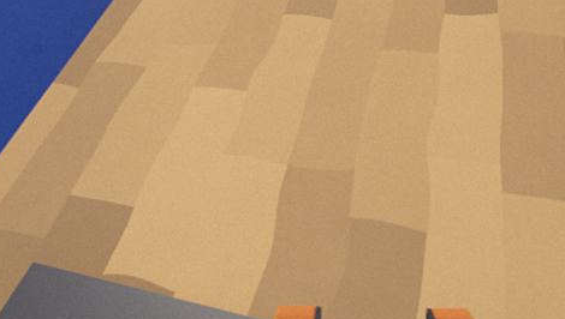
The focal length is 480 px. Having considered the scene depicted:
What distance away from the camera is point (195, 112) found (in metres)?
0.22

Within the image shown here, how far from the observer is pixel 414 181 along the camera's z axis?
0.588 feet

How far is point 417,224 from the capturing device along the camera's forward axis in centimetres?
16.9

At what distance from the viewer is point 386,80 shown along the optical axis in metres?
0.21

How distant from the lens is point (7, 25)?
54.4 centimetres

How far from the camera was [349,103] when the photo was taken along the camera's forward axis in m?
0.21
